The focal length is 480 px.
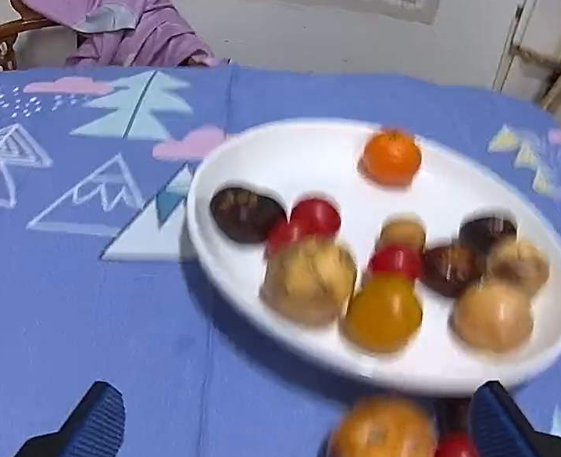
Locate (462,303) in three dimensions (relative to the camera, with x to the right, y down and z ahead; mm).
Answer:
(101, 41, 253)

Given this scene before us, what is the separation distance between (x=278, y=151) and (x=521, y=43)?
4.499 feet

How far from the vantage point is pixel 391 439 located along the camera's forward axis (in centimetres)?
17.3

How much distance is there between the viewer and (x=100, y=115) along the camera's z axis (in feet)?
1.340

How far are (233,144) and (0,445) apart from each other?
0.793 ft

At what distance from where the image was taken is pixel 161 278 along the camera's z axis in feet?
0.889

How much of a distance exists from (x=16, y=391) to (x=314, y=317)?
152mm

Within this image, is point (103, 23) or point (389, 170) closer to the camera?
point (389, 170)

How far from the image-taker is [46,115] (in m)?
0.401

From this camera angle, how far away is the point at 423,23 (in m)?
1.319

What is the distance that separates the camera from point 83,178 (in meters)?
0.336

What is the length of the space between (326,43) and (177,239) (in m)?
1.183

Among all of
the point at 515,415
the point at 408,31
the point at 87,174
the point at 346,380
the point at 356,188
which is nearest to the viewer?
the point at 515,415

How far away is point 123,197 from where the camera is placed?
12.80 inches

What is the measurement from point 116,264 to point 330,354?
0.473ft

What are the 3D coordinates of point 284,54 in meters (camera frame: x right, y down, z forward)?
(0.008, -0.508, 1.340)

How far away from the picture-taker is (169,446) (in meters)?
0.192

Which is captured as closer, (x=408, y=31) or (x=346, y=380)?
(x=346, y=380)

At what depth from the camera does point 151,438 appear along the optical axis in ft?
0.633

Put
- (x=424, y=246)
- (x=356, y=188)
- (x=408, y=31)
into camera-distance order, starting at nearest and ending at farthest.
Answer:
(x=424, y=246), (x=356, y=188), (x=408, y=31)

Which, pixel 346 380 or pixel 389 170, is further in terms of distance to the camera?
pixel 389 170

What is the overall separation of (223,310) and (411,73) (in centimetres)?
134.6

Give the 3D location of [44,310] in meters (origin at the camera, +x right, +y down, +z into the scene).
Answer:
(-0.130, 0.043, 0.239)
